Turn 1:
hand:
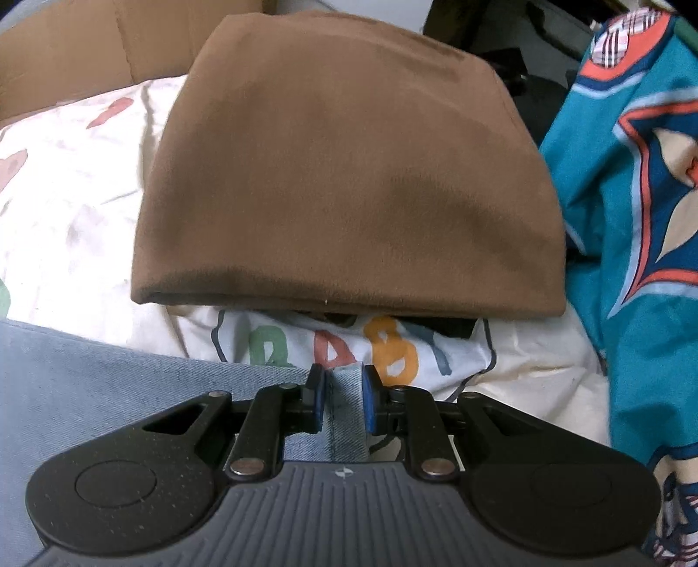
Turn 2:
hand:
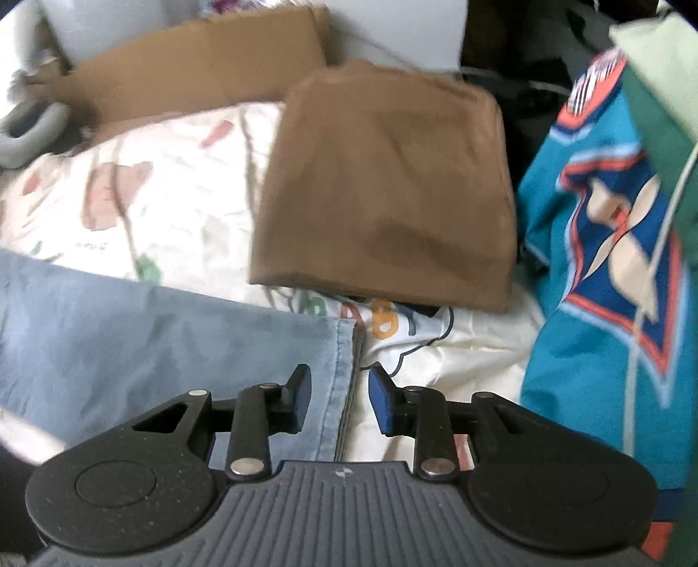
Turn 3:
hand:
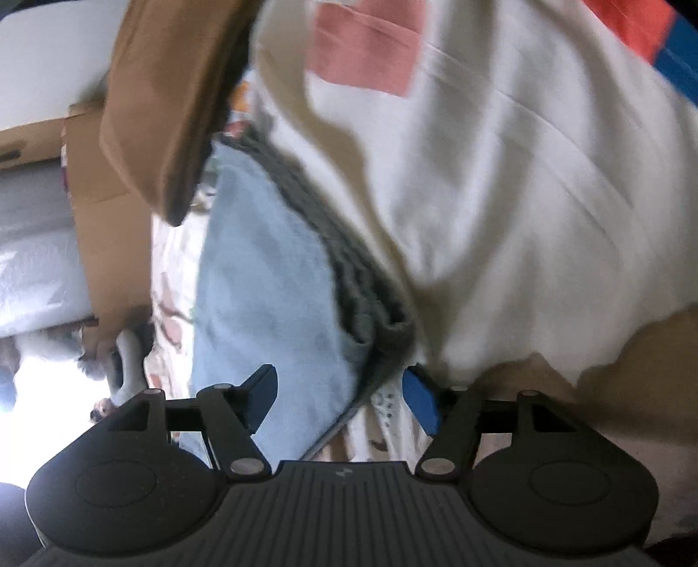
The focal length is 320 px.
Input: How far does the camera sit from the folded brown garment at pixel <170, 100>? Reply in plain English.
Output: Approximately 212 mm.
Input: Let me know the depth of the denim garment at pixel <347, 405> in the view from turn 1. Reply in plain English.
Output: About 139 mm.
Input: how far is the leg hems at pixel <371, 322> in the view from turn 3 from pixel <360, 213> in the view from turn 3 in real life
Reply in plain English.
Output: Around 48 mm, point to point.
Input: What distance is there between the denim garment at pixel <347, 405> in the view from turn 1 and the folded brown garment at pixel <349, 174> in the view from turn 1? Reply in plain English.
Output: It's about 116 mm.
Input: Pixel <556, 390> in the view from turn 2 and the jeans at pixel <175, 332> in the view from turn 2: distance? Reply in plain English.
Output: Somewhere around 395 mm.
